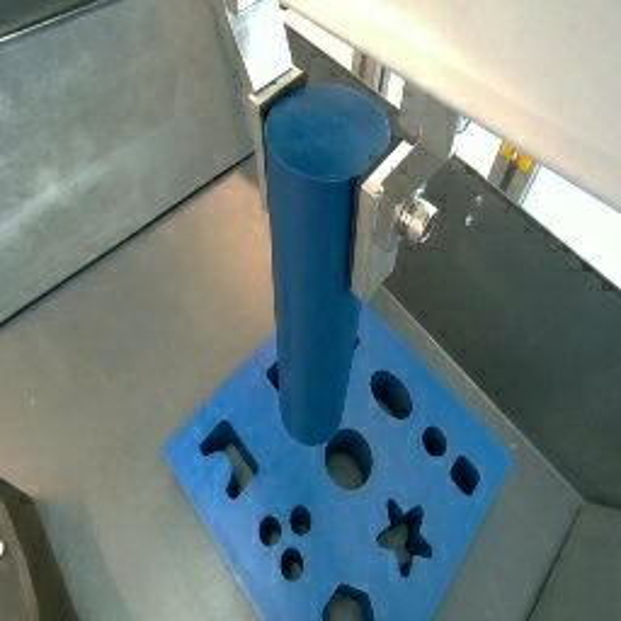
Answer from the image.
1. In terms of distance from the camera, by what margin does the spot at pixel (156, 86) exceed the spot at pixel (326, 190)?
370 mm
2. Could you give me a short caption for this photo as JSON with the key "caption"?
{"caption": "A gripper holds a blue cylinder above a blue board with cut-out shapes"}
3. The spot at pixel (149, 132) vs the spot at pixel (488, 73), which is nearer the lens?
the spot at pixel (488, 73)
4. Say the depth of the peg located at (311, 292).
140 mm
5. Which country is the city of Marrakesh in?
Morocco
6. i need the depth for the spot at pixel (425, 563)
305 mm
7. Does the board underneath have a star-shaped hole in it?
Yes, there is a star-shaped hole in the board.
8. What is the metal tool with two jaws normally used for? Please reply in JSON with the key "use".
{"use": "gripping and holding objects so they can be moved"}
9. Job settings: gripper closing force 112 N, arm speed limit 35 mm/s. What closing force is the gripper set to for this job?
The gripper closing force is set to 112 N.
